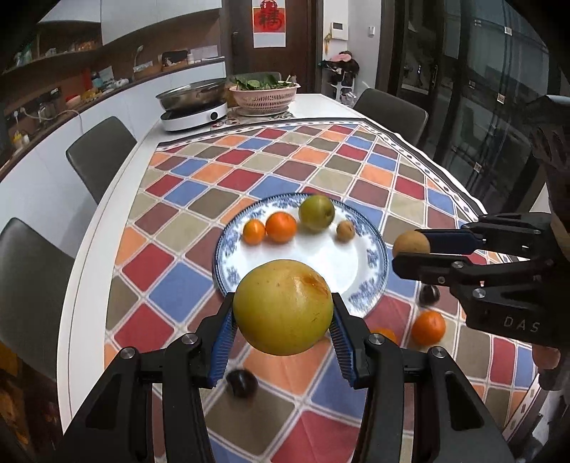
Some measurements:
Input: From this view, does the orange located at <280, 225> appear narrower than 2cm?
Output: no
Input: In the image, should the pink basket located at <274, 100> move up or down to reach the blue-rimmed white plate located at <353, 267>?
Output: down
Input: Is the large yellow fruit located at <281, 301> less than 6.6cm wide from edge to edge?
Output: yes
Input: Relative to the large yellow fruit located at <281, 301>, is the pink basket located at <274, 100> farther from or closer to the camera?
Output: farther
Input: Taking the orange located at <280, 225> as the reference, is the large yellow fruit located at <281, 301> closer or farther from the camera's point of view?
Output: closer
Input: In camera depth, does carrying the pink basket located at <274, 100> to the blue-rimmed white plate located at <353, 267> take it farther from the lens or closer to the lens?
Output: closer
